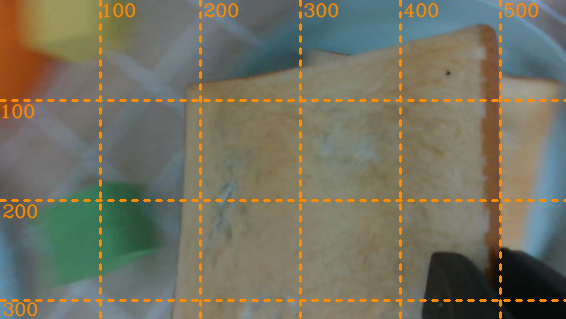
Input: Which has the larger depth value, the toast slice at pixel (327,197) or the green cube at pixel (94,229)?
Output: The green cube.
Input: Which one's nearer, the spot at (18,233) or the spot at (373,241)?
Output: The spot at (373,241).
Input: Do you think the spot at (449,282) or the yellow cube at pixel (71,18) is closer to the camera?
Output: The spot at (449,282).
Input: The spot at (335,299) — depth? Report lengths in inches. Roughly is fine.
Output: 5 in.
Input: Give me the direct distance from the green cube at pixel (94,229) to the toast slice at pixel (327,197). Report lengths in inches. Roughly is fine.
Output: 5 in.
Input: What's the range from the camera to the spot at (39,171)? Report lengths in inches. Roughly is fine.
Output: 11 in.
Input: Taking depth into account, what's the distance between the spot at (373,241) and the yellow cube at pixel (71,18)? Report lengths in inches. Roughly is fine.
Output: 7 in.
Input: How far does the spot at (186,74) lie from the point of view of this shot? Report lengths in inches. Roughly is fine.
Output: 11 in.
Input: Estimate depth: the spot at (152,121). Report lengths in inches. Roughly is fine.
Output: 10 in.
